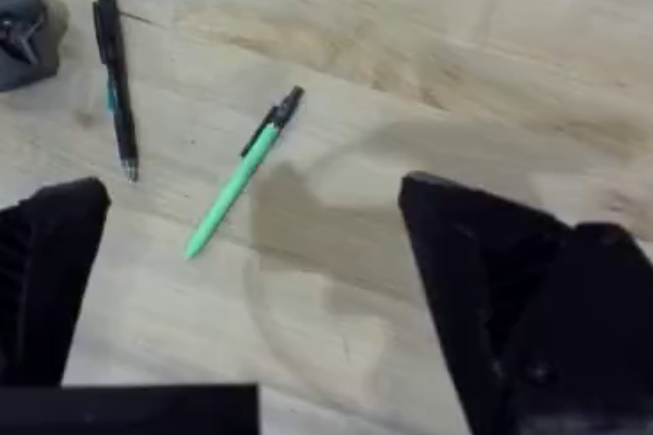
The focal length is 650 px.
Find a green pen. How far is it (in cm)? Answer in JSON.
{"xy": [283, 110], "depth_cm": 45.9}
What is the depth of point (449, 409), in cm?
44.6
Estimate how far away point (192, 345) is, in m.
0.470
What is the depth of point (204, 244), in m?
0.467
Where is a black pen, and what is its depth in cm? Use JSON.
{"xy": [105, 7], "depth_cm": 47.4}
